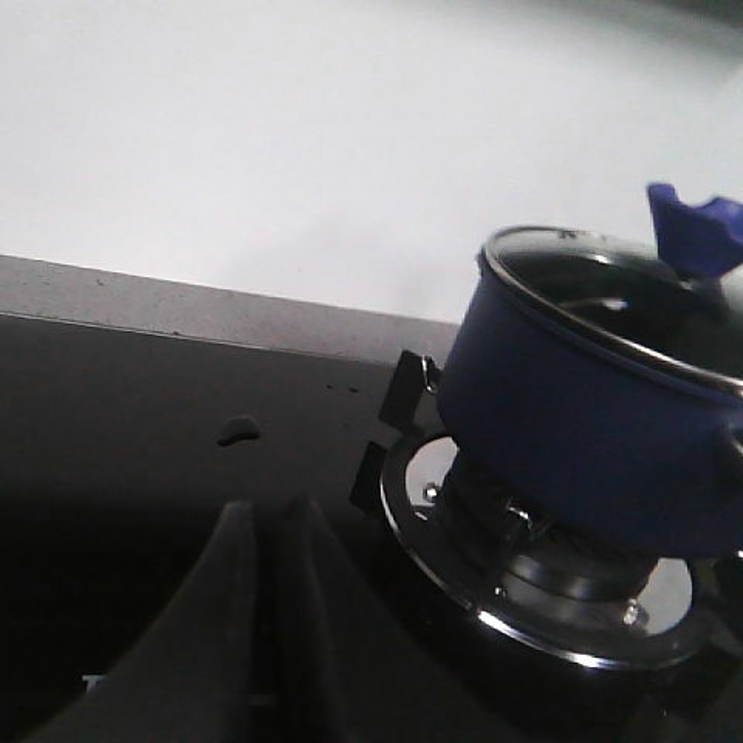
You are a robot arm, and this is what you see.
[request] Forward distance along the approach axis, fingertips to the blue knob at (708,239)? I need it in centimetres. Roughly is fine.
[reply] 20 cm
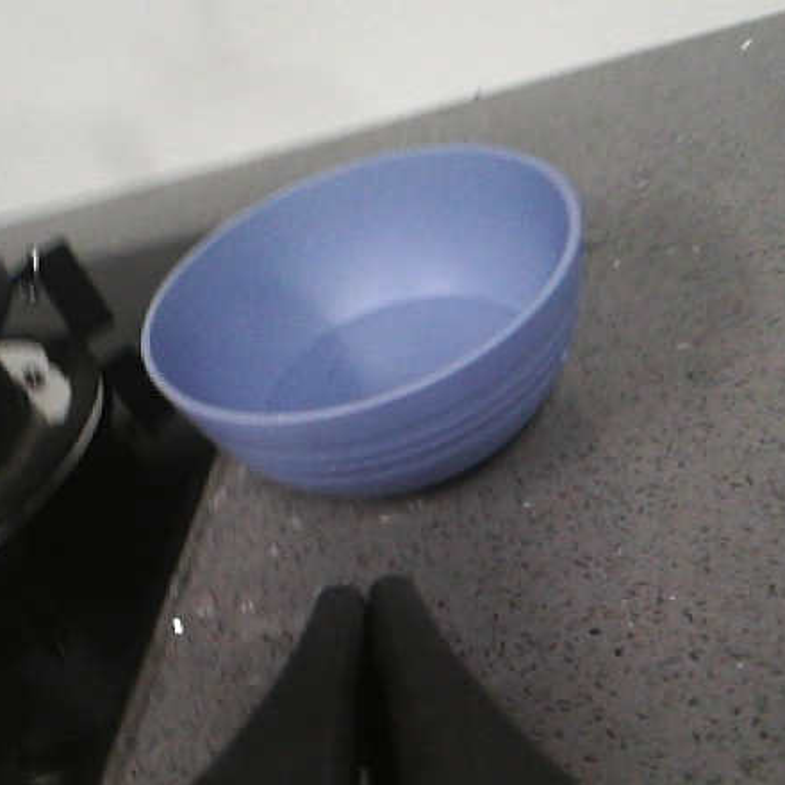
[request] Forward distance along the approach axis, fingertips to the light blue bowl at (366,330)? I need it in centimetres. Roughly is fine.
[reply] 23 cm
